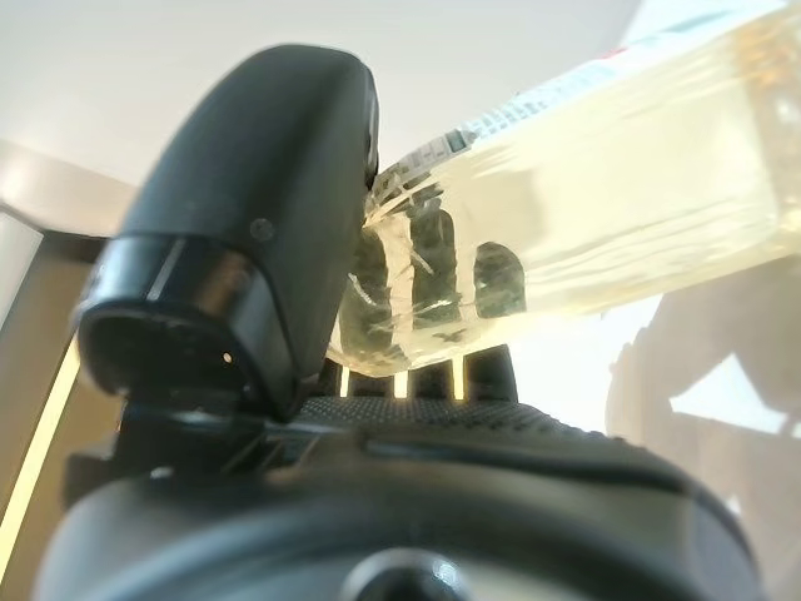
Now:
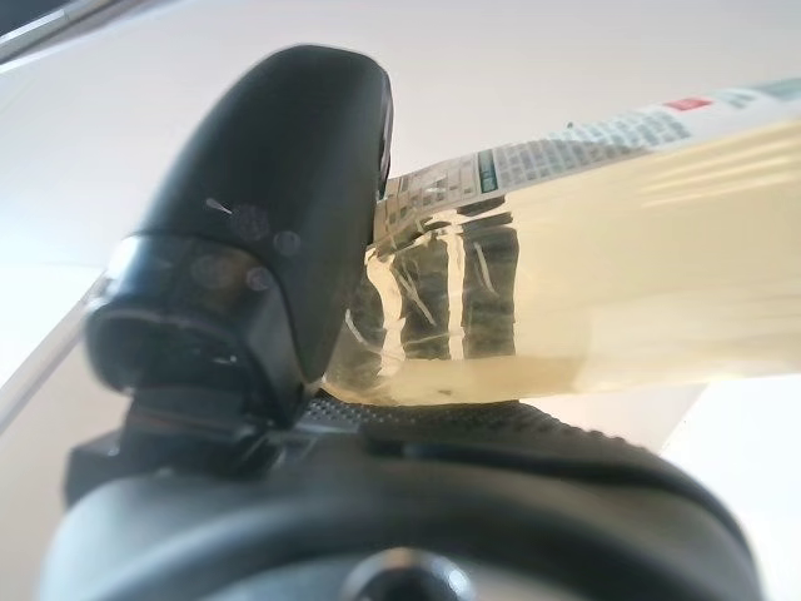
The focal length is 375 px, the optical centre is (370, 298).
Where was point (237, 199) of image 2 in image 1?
moved
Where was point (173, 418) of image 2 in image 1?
moved
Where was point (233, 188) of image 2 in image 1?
moved
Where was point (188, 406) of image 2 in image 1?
moved
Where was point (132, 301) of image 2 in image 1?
on the gripper
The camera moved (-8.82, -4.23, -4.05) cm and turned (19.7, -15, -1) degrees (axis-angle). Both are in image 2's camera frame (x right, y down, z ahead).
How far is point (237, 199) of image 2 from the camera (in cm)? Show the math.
Match in image 1: it moved, so can't triangulate
Depth ≈ 5.3 cm
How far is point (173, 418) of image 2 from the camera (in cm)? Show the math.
Match in image 1: it moved, so can't triangulate
Depth ≈ 5.4 cm
